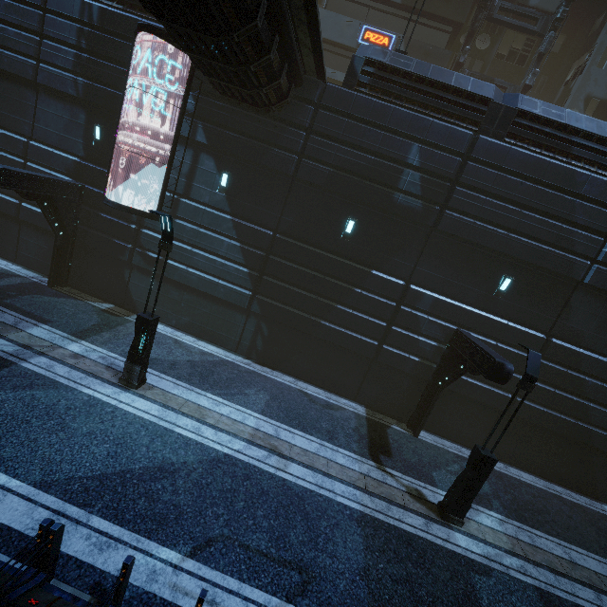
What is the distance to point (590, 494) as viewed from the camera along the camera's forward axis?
1345 cm

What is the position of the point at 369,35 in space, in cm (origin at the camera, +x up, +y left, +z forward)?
(1691, -416, 1916)

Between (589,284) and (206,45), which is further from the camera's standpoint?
(589,284)

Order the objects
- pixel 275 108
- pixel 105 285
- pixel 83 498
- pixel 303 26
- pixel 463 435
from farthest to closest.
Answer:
pixel 105 285 > pixel 463 435 > pixel 275 108 > pixel 303 26 > pixel 83 498

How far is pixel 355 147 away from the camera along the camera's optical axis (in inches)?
471

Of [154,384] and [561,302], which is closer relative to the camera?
[154,384]

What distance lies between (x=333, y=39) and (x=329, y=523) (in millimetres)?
25548

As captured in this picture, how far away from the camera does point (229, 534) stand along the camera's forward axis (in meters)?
6.56

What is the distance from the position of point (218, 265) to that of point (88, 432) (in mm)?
7855

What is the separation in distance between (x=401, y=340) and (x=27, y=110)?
19489 millimetres

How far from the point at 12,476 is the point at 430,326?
13.3 meters

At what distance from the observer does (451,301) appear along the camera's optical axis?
1250 centimetres

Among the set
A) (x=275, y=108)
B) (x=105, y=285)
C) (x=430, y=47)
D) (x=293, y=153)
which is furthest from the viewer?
(x=430, y=47)

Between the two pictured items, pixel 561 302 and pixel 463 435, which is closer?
pixel 561 302

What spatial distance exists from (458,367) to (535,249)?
5404 millimetres

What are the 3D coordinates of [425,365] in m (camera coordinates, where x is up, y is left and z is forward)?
(-2.68, -5.27, 13.12)

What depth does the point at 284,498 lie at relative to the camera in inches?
311

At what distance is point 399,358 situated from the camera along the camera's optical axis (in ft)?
43.4

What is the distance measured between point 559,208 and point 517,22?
53.9 ft

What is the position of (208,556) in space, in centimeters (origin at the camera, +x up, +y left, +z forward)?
(-502, 189, 602)

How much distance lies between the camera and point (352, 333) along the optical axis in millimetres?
13328

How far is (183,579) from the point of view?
5.54 m

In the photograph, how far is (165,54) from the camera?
12320mm
